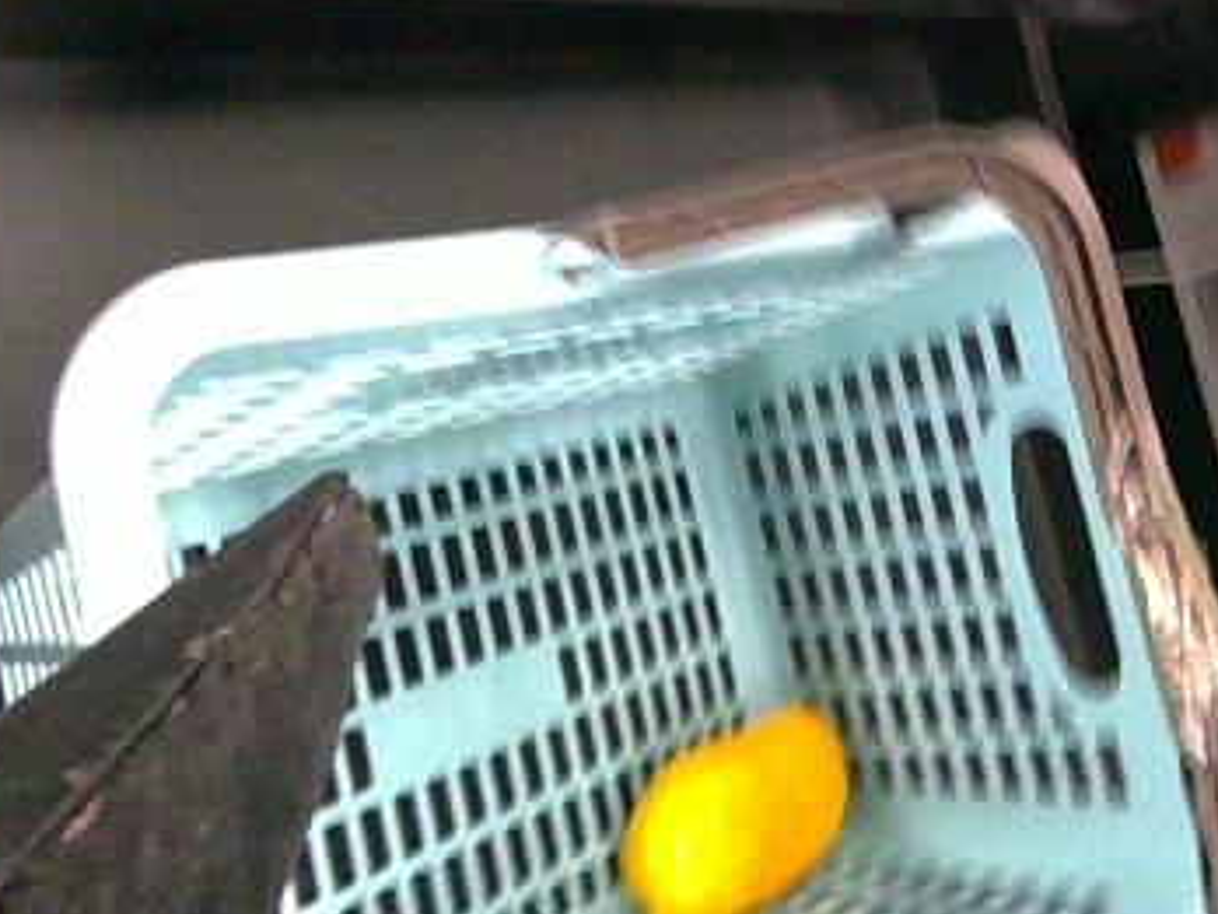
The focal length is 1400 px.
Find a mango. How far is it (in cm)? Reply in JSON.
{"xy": [736, 821], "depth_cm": 53.3}
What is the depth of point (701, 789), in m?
0.537
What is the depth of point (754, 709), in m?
0.601
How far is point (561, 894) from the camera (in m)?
0.523
